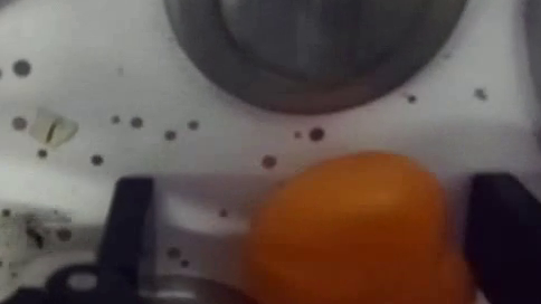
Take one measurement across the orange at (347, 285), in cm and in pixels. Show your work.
Actual size ~ 4.2 cm
Endpoints: (253, 298), (468, 269)
Size in pixels = sqrt((468 - 253)**2 + (298 - 269)**2) = 217 px
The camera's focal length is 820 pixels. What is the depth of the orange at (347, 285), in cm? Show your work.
Depth = focal length * actual size / size in pixels = 820 * 4.2 / 217 = 15.9 cm
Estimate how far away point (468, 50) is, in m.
0.152
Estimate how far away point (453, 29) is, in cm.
14.4
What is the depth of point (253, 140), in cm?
15.8
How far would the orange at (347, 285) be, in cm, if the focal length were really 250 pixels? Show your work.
Depth = focal length * actual size / size in pixels = 250 * 4.2 / 217 = 4.8 cm
